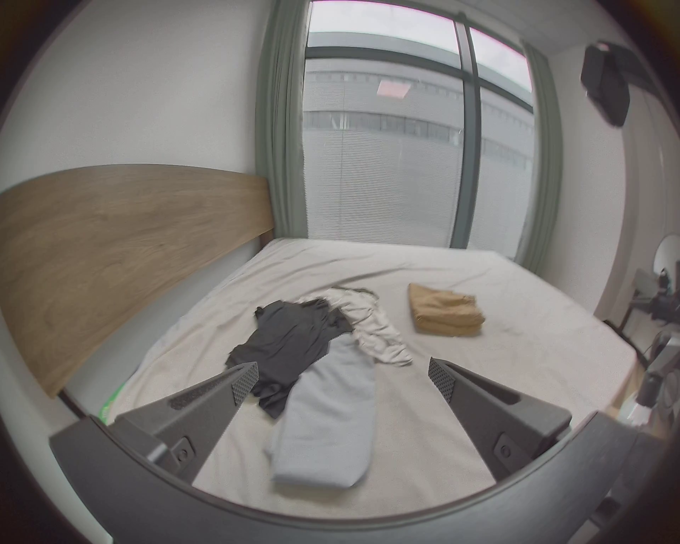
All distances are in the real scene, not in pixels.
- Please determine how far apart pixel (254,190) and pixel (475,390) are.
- 128.2 cm
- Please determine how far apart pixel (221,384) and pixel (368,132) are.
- 164.4 cm
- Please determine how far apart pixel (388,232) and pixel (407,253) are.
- 40.0 cm
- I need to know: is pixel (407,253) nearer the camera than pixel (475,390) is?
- no
